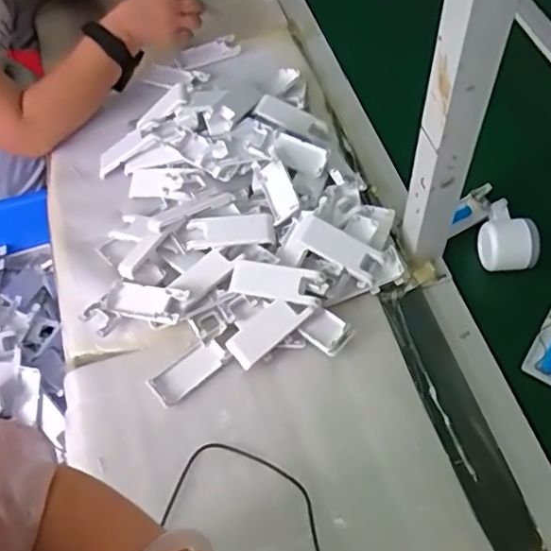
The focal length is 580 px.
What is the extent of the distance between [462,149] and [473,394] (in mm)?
255

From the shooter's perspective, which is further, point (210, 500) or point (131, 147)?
point (131, 147)

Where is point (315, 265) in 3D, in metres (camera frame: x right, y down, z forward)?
(0.045, -0.012, 0.656)

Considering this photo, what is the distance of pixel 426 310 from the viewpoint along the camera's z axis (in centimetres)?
66.4

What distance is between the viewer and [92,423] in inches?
23.76

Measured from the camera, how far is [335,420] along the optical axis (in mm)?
605

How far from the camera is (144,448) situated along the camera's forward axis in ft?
1.933

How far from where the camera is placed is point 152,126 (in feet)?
2.547

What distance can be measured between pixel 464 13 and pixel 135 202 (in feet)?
1.526

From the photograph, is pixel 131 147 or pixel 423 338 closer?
pixel 423 338

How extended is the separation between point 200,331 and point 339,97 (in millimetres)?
462

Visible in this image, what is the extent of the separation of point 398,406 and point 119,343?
0.310 metres

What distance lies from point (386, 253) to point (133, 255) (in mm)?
288

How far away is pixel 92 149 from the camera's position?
31.65 inches

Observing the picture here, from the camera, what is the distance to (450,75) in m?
0.483

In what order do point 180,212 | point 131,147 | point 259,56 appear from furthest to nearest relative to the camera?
point 259,56 → point 131,147 → point 180,212

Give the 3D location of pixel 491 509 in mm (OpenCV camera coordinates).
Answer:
(205, 223, 549)

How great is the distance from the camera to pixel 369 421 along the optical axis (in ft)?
1.977

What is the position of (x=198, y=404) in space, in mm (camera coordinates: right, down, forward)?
(-80, 135, 615)

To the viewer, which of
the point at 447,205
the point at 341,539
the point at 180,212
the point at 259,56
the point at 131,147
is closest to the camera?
the point at 341,539

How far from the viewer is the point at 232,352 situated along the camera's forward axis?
62.4cm

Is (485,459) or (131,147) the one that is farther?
(131,147)

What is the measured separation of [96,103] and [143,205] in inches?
7.78
